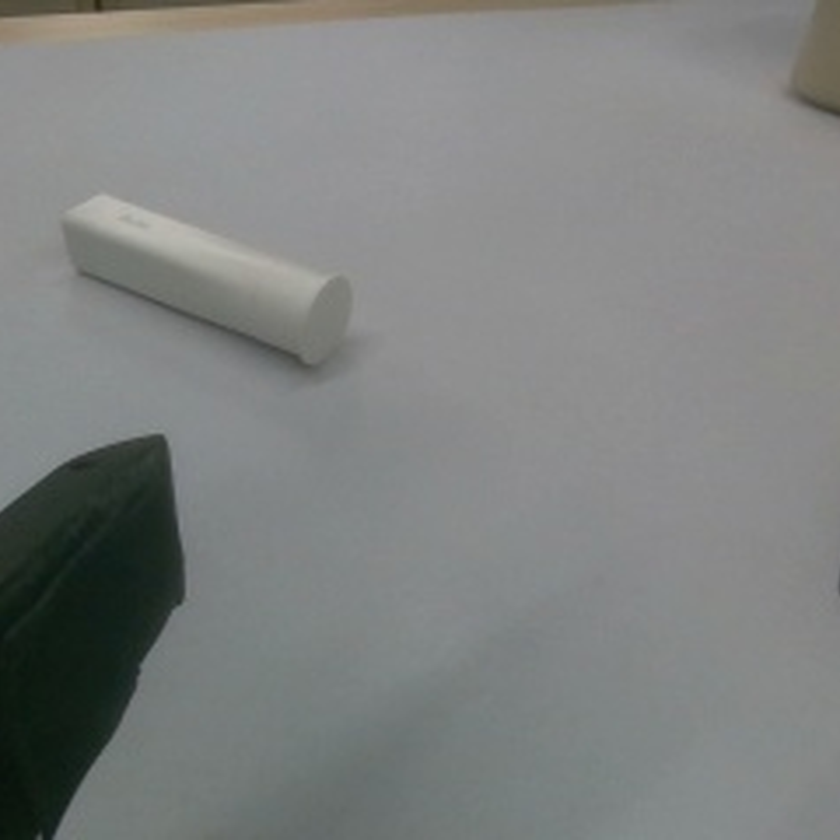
Length of the white cylinder? Answer: 9.1 cm
how far away is the white cylinder from the camera in this shot Answer: 21.1 cm
The white cylinder — how wide is it in reality? Answer: 2.3 cm
